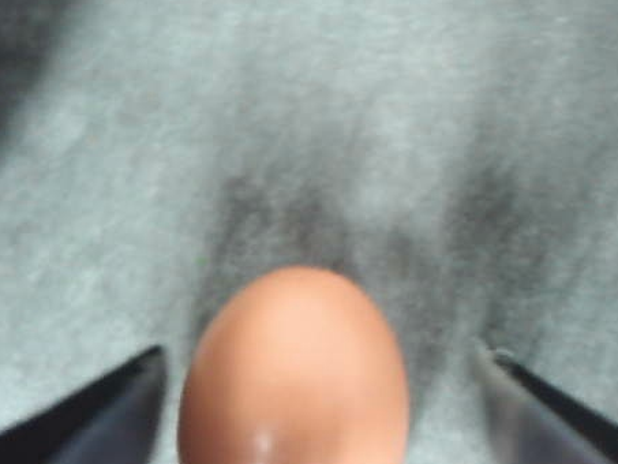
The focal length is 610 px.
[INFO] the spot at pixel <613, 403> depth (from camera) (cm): 13
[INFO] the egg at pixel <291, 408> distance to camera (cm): 10
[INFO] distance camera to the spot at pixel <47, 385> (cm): 15
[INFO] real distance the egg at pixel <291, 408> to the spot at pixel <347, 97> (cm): 7
